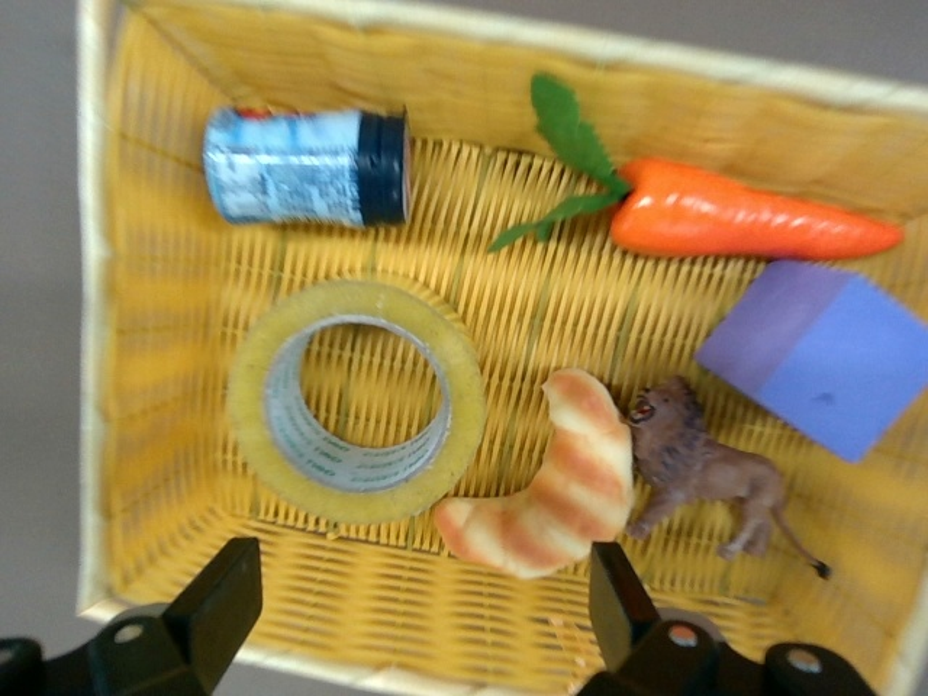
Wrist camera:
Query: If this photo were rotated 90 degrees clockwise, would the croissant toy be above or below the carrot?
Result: above
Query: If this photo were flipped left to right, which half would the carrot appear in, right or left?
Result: left
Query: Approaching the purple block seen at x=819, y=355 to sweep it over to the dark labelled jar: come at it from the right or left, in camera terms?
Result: right
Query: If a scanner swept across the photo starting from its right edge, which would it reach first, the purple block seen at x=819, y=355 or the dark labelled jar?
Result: the purple block
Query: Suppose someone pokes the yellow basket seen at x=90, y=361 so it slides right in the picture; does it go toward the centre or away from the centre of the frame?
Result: toward the centre
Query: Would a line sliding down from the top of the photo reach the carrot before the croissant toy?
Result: yes
